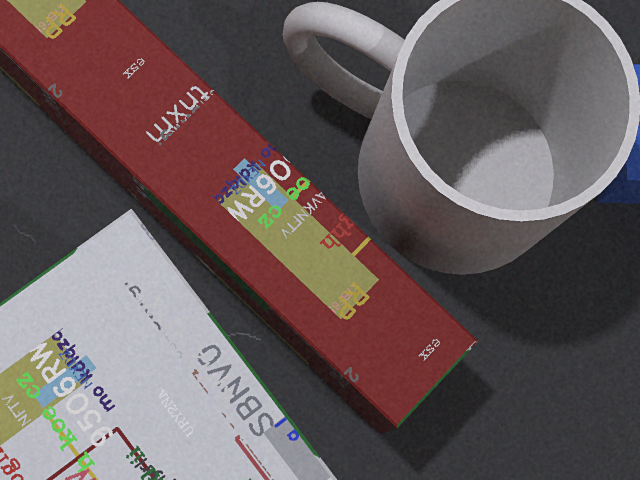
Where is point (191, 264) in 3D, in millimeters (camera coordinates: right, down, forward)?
(-43, 8, 459)

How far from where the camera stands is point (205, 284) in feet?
1.504

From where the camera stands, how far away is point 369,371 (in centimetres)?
41.3

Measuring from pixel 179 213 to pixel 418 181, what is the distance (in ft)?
0.258

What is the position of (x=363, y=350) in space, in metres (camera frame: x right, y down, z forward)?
(0.013, 0.033, 0.414)

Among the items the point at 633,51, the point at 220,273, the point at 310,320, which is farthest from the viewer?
the point at 633,51

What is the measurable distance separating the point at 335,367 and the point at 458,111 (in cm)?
11.0

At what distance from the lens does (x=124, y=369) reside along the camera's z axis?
0.296 m

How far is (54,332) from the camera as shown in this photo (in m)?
0.297

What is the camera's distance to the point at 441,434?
455 millimetres

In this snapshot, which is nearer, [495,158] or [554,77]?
[554,77]

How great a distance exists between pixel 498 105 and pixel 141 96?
12.7 centimetres

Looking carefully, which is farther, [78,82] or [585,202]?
[78,82]

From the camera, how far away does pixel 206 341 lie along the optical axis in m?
0.299

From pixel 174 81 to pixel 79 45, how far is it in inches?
1.24

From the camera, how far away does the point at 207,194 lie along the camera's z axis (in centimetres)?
41.9

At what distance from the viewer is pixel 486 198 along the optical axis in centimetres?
46.7
